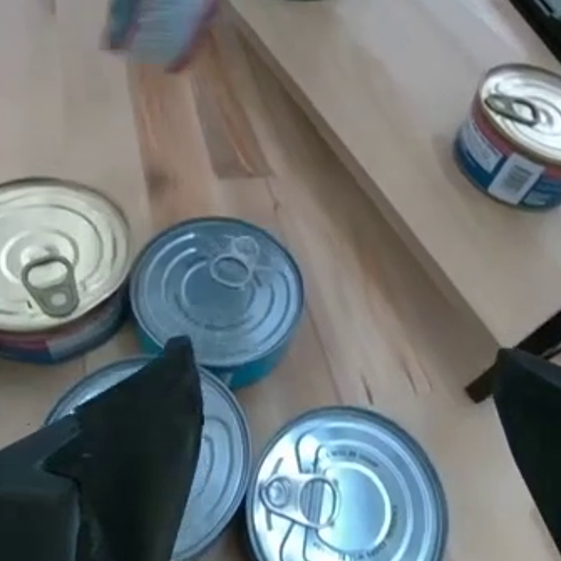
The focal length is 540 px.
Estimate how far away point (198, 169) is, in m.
0.35
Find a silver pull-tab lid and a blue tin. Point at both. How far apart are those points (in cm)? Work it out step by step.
Silver pull-tab lid: pixel (54, 295), depth: about 23.8 cm
Blue tin: pixel (218, 293), depth: about 26.8 cm
Difference across the image: about 6.8 cm
Depth difference = 26.8 - 23.8 = 3.0 cm
Total distance = sqrt(difference across the image^2 + depth difference^2) = sqrt(6.8^2 + 3.0^2) = 7.4 cm
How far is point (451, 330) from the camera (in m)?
0.32
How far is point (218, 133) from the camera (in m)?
0.37
